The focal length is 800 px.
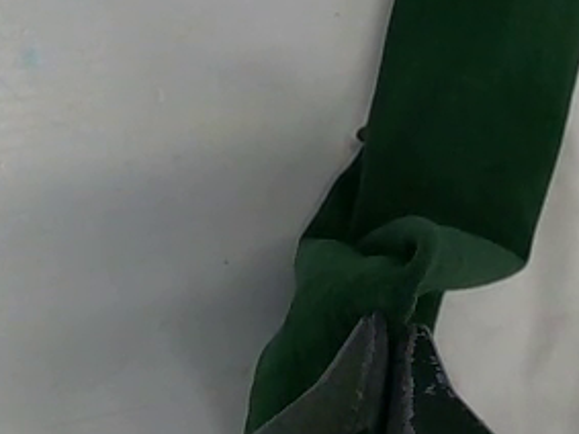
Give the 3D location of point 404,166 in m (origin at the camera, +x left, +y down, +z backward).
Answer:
(-0.042, -0.018, -0.289)

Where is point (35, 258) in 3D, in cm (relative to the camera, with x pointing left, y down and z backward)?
(7.8, 1.3, -26.7)

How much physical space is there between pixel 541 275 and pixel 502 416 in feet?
0.202

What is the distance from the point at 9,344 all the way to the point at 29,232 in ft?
0.117

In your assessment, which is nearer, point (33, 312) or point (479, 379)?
point (33, 312)

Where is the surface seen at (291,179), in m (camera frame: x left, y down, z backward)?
(-0.002, -0.013, -0.291)

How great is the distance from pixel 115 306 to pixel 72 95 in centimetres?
6.9

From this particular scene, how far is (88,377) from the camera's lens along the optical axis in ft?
0.897

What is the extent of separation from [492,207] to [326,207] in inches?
2.47

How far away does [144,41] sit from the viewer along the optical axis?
10.77 inches

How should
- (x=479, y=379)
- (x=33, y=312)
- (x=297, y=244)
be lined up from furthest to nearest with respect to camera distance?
(x=479, y=379), (x=297, y=244), (x=33, y=312)

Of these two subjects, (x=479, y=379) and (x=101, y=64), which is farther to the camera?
(x=479, y=379)

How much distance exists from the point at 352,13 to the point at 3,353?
164 millimetres

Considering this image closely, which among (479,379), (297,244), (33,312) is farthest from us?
(479,379)

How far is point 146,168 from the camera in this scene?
27.6 cm

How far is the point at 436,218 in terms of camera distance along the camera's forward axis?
0.955ft

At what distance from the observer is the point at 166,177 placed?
278 millimetres

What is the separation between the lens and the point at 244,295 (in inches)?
11.33

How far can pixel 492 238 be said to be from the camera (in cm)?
29.6

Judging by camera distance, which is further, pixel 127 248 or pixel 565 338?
pixel 565 338

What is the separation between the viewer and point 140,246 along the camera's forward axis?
276 millimetres

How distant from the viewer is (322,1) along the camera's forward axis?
0.292 metres

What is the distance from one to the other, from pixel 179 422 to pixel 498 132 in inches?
6.12
